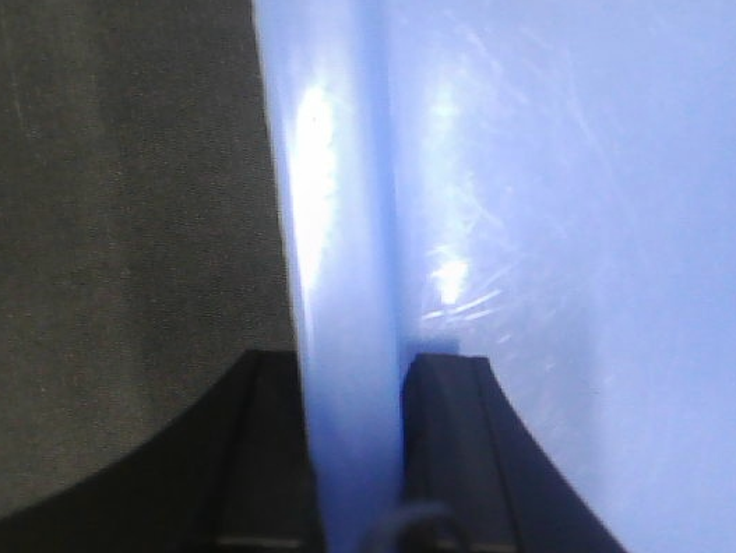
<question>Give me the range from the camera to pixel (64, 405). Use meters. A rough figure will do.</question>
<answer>Roughly 0.29 meters.</answer>
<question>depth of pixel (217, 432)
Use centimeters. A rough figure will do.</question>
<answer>Maybe 8 centimeters.</answer>
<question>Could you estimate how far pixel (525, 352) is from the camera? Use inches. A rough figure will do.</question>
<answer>Maybe 6 inches.</answer>
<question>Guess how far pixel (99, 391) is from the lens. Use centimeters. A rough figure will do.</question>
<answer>Estimated at 29 centimeters.</answer>
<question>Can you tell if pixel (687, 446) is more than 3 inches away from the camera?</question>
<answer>yes</answer>
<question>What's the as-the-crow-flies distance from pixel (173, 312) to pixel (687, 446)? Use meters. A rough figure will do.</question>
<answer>roughly 0.21 meters</answer>
